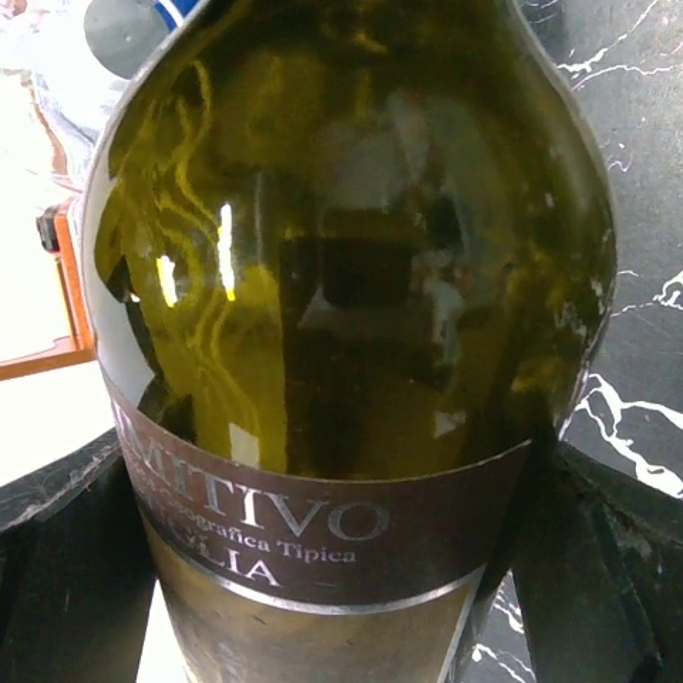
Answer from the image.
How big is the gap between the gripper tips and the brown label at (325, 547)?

around 72 mm

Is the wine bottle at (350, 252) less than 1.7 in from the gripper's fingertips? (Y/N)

N

